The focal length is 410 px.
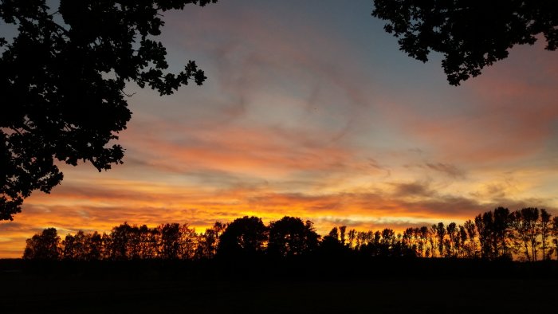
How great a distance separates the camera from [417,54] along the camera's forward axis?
11.4 m

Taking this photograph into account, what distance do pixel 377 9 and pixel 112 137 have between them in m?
8.21

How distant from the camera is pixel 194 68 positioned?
1046cm

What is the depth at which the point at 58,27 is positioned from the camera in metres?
9.62

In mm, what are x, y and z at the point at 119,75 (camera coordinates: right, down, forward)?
(-3974, -2042, 10188)

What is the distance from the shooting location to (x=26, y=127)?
1047 cm

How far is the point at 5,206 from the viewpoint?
51.0 ft

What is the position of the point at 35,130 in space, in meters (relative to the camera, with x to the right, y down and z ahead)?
(-6.36, -0.70, 10.66)

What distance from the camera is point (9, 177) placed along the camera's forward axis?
475 inches

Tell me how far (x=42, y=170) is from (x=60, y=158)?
85.2 inches

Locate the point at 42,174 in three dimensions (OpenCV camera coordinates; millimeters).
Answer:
(-7568, 574, 13055)

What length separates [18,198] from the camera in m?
15.8

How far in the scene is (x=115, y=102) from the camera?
10.3m

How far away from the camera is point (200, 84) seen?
10539 millimetres
